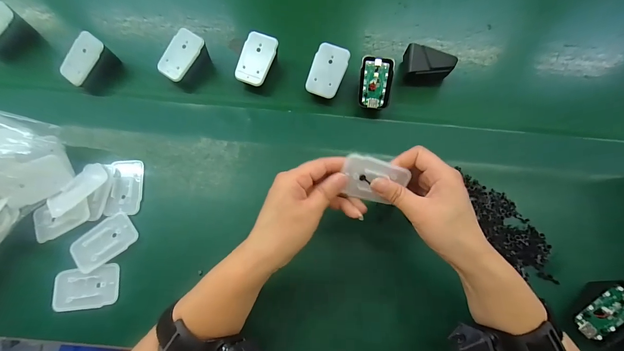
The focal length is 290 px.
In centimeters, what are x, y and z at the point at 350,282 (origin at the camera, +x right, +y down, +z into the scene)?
(4.8, 13.2, 35.2)

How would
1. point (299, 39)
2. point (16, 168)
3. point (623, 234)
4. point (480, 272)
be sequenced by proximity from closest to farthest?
1. point (480, 272)
2. point (16, 168)
3. point (623, 234)
4. point (299, 39)

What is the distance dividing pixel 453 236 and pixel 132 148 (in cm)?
38.2

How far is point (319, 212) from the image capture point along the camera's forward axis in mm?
256

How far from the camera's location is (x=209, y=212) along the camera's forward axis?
348 mm

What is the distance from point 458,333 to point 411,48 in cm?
33.8

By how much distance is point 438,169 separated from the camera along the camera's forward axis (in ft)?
0.848

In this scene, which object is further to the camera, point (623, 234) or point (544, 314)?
point (623, 234)

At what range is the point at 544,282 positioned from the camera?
332mm

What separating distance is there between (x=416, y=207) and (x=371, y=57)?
220mm

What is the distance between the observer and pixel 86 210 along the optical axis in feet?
1.083

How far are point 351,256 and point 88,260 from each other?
301mm

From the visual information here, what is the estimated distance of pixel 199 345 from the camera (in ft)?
0.789

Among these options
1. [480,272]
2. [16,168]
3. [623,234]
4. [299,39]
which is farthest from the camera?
[299,39]

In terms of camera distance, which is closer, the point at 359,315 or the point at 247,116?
the point at 359,315

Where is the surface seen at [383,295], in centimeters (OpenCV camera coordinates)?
(8.6, 14.3, 34.0)

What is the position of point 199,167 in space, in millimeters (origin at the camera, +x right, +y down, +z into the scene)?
(-142, -10, 362)

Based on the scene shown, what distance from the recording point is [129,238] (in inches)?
13.04

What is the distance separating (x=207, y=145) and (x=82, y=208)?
0.156 meters

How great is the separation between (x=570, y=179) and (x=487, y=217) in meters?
0.128

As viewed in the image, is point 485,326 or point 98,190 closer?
point 485,326

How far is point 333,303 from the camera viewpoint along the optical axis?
0.350 m

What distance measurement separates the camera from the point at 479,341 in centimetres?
24.6
